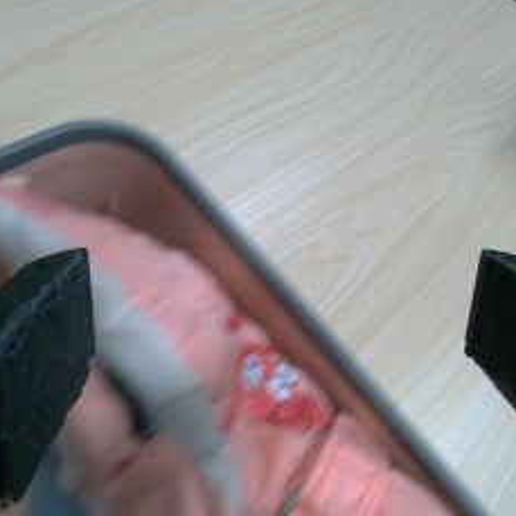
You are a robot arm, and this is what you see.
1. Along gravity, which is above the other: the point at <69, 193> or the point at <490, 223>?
The point at <69, 193>.
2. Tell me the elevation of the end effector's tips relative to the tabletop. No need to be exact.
About 17 cm.
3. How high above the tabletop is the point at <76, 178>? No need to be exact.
About 6 cm.
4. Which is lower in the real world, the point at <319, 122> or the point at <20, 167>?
The point at <319, 122>.
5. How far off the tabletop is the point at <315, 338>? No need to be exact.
About 9 cm.
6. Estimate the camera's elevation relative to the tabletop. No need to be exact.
About 26 cm.
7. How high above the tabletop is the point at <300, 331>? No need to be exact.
About 8 cm.
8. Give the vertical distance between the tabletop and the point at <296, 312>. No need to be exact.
About 9 cm.
